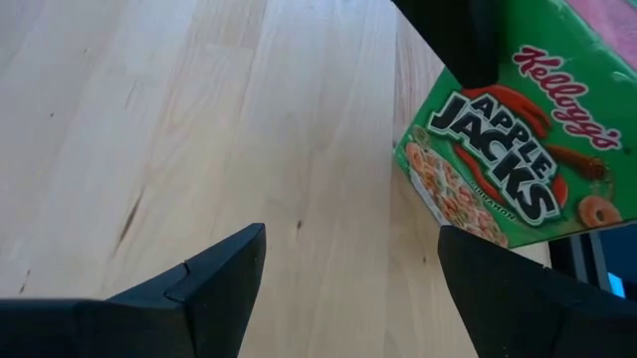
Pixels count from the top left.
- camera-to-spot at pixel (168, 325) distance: 2.1 inches
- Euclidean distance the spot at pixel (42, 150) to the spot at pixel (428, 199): 8.4 inches
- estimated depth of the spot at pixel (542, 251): 7.2 inches
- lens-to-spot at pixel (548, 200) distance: 4.1 inches
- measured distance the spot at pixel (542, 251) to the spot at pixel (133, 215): 8.9 inches
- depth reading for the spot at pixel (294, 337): 6.0 inches
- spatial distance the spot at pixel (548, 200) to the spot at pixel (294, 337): 4.8 inches
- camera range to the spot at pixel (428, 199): 7.0 inches
